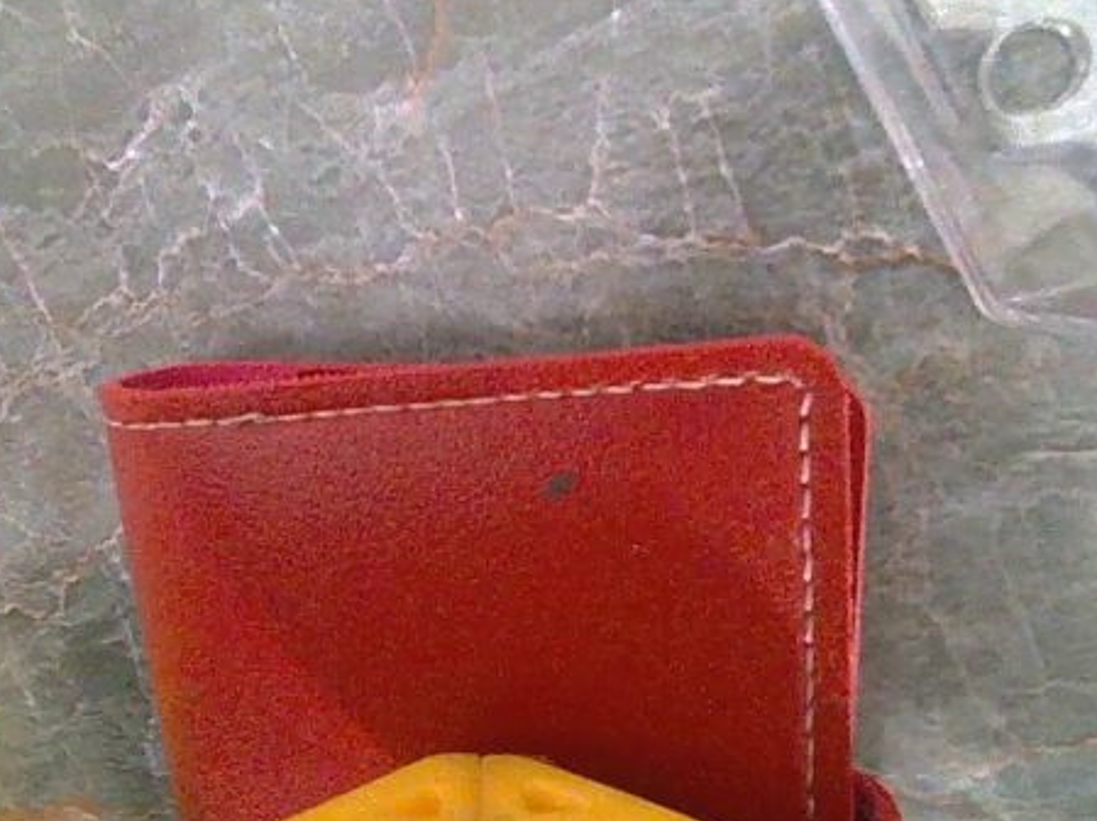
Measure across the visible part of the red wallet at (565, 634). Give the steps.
True span ~ 7.1 cm
Opposite edges: (149, 653), (857, 622)
Apparent span = sqrt((857 - 149)**2 + (653 - 622)**2) = 709 px
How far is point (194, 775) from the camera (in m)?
0.103
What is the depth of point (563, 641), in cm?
8.9
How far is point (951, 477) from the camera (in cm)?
8.9
